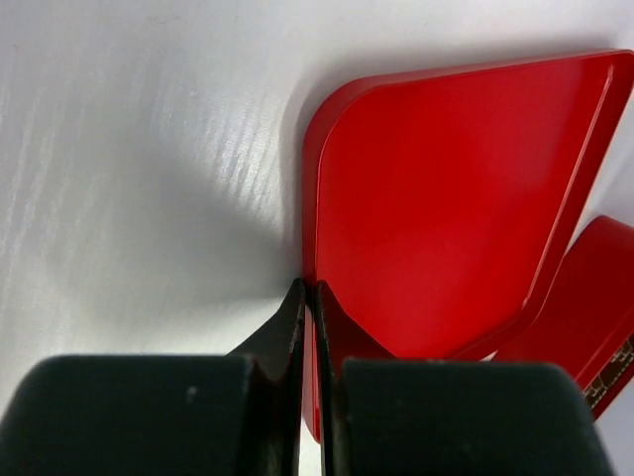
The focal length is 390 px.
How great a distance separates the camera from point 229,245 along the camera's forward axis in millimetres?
126

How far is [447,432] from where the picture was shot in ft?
0.099

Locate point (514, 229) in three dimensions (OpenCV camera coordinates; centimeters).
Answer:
(11.5, -0.6, 22.6)

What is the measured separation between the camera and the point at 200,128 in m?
0.104

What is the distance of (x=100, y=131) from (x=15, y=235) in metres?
0.032

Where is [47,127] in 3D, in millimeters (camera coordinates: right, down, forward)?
(-60, -25, 86)

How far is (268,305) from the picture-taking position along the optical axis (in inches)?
5.90

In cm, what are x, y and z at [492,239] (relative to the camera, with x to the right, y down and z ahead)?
(9.8, 0.0, 21.7)

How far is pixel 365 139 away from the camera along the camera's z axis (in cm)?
13.2

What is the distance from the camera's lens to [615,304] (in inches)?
10.22

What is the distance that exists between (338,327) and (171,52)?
7.7 centimetres

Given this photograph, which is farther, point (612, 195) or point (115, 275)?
point (612, 195)

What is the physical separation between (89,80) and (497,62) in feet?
0.462

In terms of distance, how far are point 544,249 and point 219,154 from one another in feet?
0.787

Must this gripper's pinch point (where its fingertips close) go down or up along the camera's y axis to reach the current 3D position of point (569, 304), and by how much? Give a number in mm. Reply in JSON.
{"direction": "down", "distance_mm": 28}

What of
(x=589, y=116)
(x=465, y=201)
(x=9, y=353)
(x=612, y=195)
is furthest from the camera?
(x=612, y=195)

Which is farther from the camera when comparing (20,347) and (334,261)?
(334,261)

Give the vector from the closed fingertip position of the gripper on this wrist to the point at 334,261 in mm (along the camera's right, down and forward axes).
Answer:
(10, -10, 3)

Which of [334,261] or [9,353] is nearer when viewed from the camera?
[9,353]

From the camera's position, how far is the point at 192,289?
127mm

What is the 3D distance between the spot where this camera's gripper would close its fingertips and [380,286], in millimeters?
43

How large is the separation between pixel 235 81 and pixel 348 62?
0.120 ft

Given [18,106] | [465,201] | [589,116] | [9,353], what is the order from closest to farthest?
[18,106], [9,353], [465,201], [589,116]

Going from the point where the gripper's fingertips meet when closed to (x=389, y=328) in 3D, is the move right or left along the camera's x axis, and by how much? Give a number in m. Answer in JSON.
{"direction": "right", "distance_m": 0.041}

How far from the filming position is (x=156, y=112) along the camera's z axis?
9.6 cm

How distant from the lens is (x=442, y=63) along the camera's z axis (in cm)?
13.8

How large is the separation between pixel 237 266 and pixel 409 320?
0.114m
